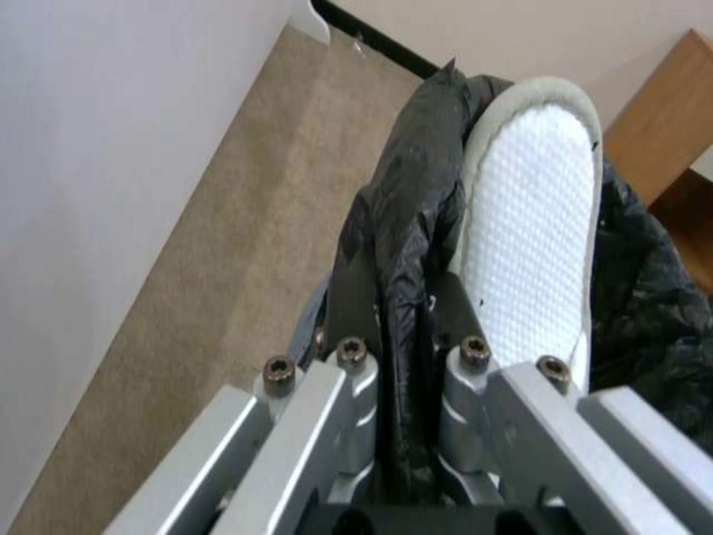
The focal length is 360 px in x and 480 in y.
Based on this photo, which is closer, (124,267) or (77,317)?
(77,317)

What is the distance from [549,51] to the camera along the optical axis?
1163mm

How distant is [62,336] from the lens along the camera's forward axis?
0.400 metres

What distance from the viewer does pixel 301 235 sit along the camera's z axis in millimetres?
756

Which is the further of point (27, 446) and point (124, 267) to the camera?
point (124, 267)

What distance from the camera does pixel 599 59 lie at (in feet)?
3.777

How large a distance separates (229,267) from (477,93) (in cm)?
58.9

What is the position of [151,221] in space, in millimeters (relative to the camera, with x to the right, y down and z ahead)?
(-306, -47, 542)

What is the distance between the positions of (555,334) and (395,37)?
1.207 metres

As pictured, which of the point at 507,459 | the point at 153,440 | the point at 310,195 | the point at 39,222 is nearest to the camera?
the point at 507,459

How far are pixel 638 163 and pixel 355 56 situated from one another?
36.00 inches

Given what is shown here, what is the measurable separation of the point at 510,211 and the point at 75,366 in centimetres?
51.7

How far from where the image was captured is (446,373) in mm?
94

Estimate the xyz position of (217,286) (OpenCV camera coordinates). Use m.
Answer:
(-0.242, 0.030, 0.637)

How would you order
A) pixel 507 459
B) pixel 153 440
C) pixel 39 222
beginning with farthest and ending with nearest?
1. pixel 153 440
2. pixel 39 222
3. pixel 507 459

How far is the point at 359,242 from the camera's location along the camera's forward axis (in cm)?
12.8

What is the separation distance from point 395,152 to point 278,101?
0.878 metres

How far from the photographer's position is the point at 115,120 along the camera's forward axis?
0.379m

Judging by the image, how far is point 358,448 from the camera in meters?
0.094

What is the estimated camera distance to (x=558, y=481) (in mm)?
66

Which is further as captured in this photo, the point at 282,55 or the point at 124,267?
the point at 282,55

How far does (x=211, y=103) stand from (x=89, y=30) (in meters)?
0.360

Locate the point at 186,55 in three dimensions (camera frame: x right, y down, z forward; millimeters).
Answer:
(-234, -215, 500)
